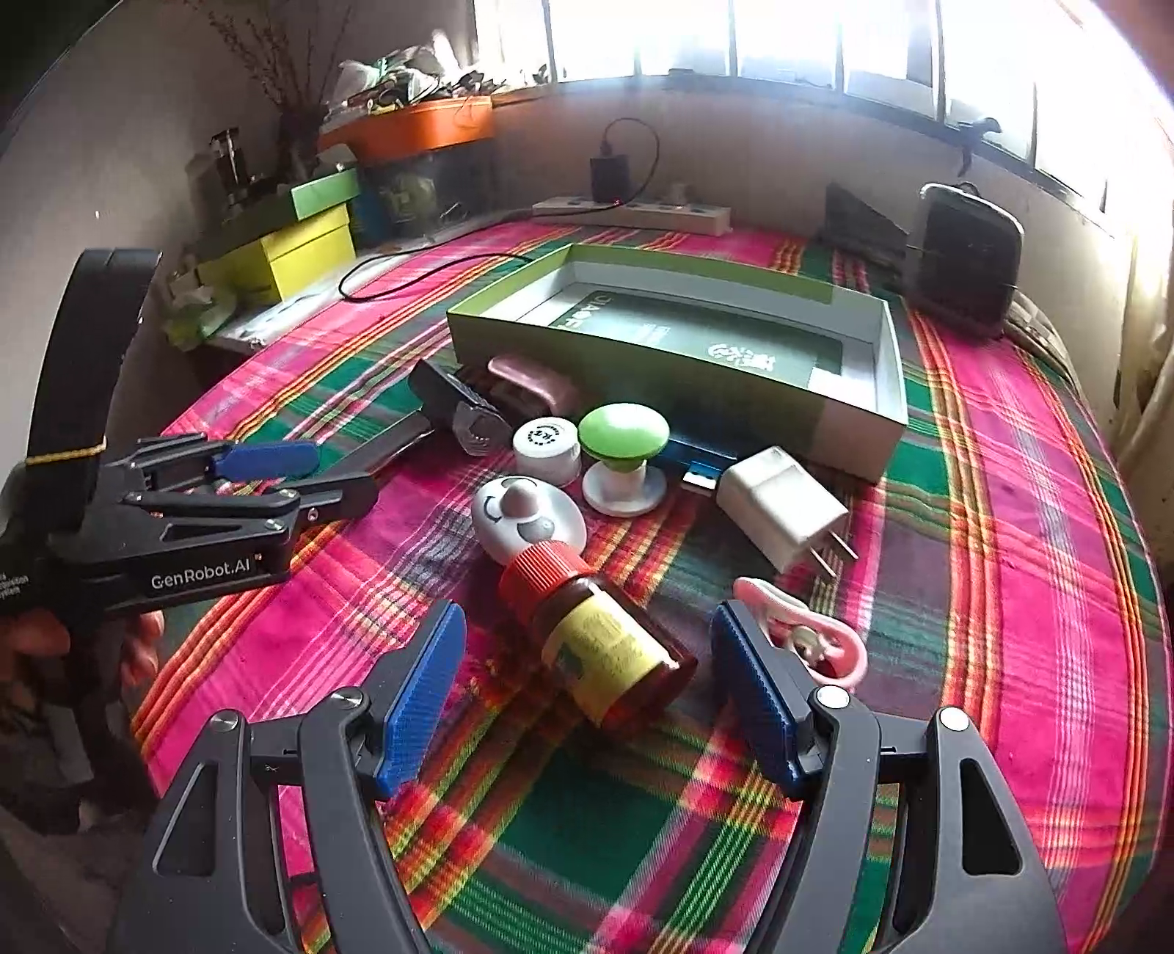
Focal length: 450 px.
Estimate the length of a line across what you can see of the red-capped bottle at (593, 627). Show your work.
True size: about 2.7 cm
Opposite edges: (551, 670), (626, 596)
Size in the image = sqrt((626 - 551)^2 + (670 - 596)^2) = 105 px
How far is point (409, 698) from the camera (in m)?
0.07
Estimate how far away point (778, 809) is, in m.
0.09
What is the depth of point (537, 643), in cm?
11.6
